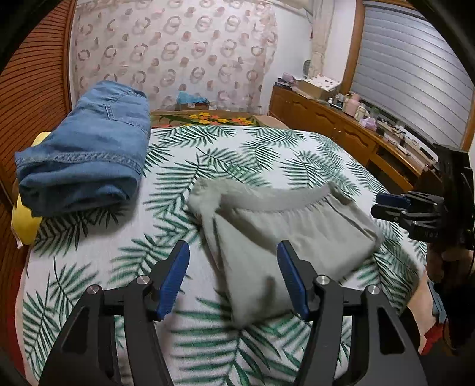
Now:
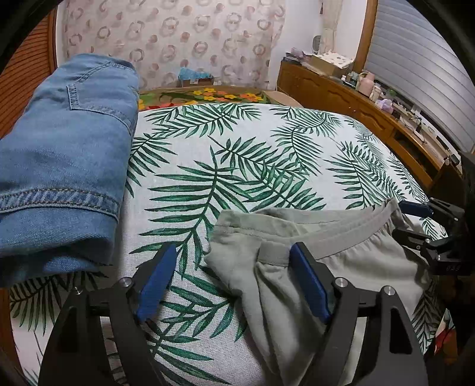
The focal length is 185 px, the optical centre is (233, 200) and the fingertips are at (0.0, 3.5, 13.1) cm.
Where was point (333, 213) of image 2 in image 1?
[274, 190]
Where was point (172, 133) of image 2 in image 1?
[171, 144]
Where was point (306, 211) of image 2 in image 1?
[252, 186]
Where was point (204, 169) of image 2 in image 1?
[190, 165]
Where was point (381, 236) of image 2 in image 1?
[316, 206]
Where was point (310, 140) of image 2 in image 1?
[271, 150]
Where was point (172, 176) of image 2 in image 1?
[170, 167]
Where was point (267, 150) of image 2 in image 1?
[235, 155]
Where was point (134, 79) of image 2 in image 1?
[147, 105]
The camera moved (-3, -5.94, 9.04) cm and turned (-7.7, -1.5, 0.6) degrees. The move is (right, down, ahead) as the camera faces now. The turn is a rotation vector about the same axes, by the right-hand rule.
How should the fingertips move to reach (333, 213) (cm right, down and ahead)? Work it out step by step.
In image 1: (274, 190)
Lens distortion: too large to triangulate
Depth ≈ 15.0 cm
Right of the camera ≈ 9.1 cm
Down from the camera ≈ 1.3 cm
From the fingertips = (right, down, depth) - fingertips = (9.1, 1.3, 15.0) - (0.0, 3.5, 13.1) = (9.1, -2.2, 1.9) cm
Would closing now pinch that exact spot? no
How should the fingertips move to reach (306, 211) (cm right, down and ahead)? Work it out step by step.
In image 1: (252, 186)
Lens distortion: small
With the camera's turn undone = (252, 186) rotated by (7.7, 1.5, -0.6) degrees = (257, 160)
Disparity in y = 160 - 211 = -51 px
Pixels from centre = 160 - 200 = -40 px
Depth = (focal length × move down - pixels from centre × move ahead) / disparity = (185 × (-5.94) - (-40) × 9.04) / (-51) = (-1098.9 - (-361.6)) / (-51) = -737.3 / (-51) = 14.5 cm
Right of the camera ≈ 6.1 cm
Down from the camera ≈ 0.9 cm
From the fingertips = (right, down, depth) - fingertips = (6.1, 0.9, 14.5) - (0.0, 3.5, 13.1) = (6.1, -2.6, 1.4) cm
Would closing now pinch that exact spot? no
